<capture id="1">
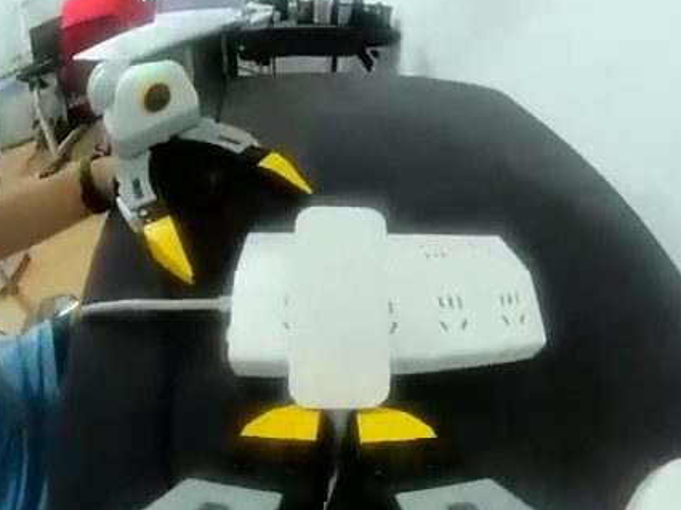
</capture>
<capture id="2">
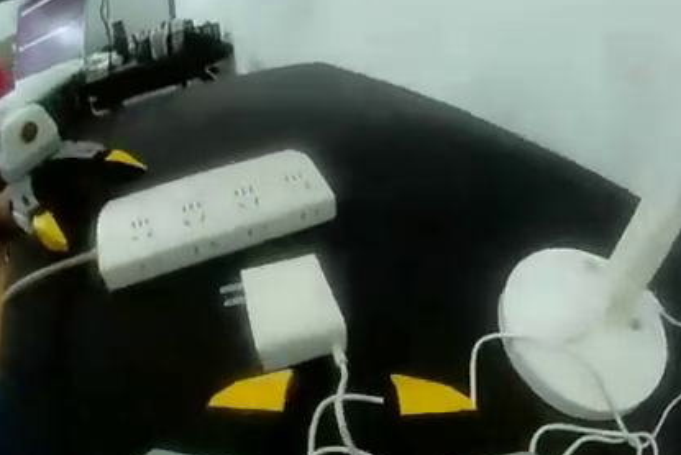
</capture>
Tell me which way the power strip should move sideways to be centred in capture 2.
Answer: right
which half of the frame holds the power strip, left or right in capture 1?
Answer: right
